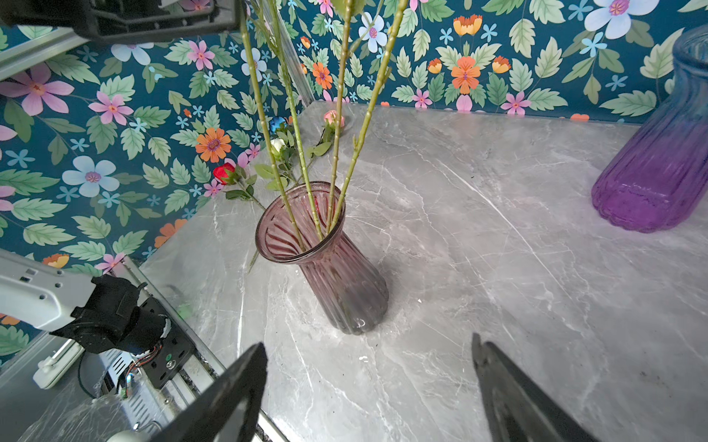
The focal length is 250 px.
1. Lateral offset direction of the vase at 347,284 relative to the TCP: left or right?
Left.
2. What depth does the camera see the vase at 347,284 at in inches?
11.8 inches.
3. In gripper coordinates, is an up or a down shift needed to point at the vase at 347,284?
Down.
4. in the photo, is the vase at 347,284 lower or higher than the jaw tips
Higher.
